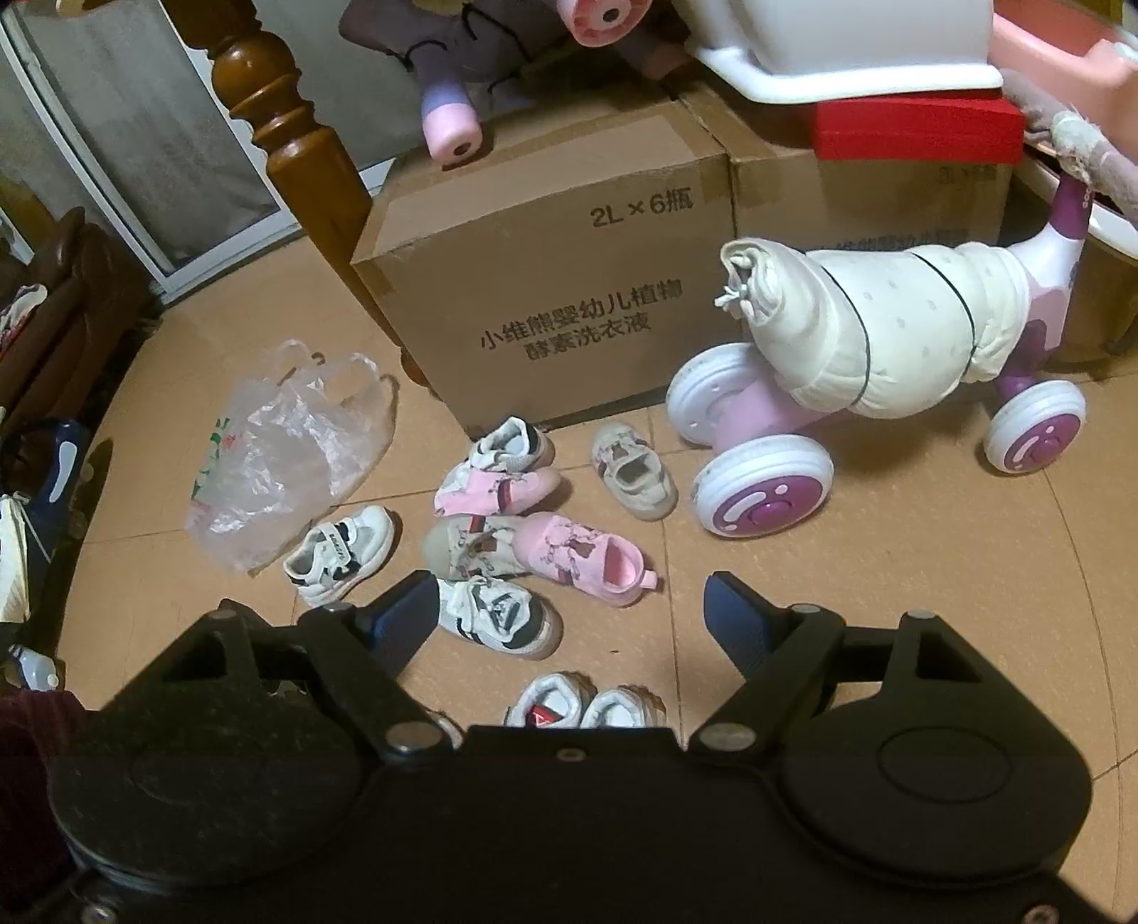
### With only a small cloth at hand, which would be harder to cover completely, the pink sandal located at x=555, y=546 or the cardboard box located at x=547, y=277?
the cardboard box

### If each had a box made to fit it snugly and you swapped their boxes, which would rattle around loosely, the cardboard box located at x=547, y=277 or the beige shoe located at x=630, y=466?
the beige shoe

